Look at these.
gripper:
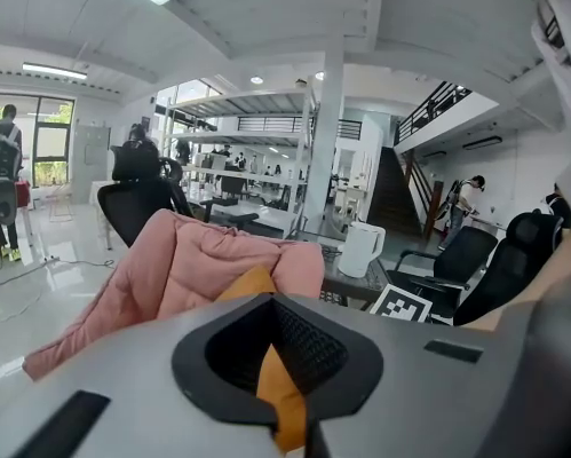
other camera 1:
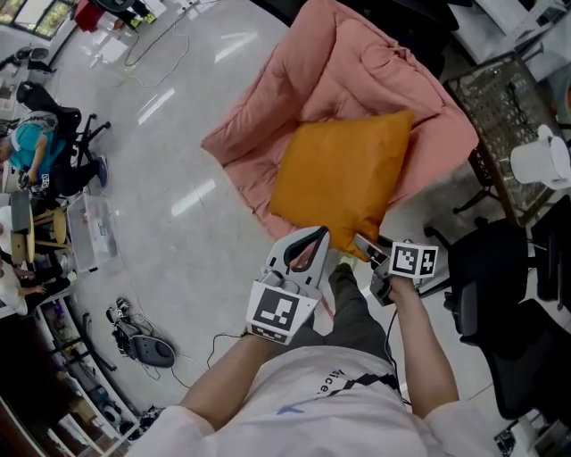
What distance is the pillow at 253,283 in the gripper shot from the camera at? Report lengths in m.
About 0.44 metres.
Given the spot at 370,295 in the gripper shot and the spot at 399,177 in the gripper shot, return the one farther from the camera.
That's the spot at 399,177 in the gripper shot.
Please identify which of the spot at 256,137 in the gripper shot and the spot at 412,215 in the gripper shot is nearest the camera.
That would be the spot at 256,137 in the gripper shot.
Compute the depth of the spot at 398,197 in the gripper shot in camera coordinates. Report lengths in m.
Somewhere near 4.25 metres.
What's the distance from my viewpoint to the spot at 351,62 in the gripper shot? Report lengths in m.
That's 1.51 metres.
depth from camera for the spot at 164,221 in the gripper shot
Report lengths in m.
0.55 metres, roughly.
